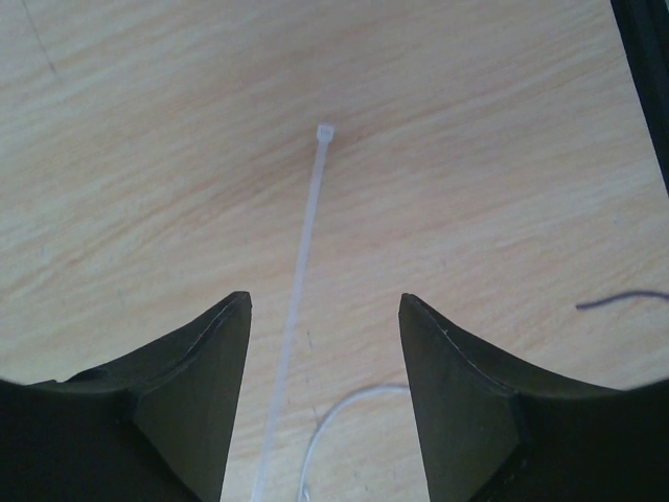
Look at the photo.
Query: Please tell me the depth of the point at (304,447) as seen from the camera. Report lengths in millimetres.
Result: 218 mm.
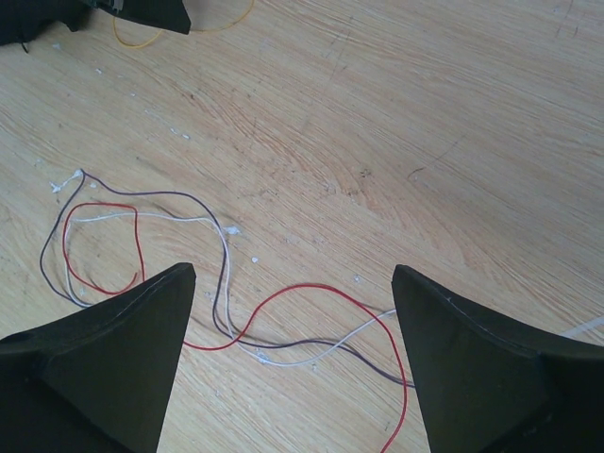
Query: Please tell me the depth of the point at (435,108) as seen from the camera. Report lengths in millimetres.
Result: 321 mm.
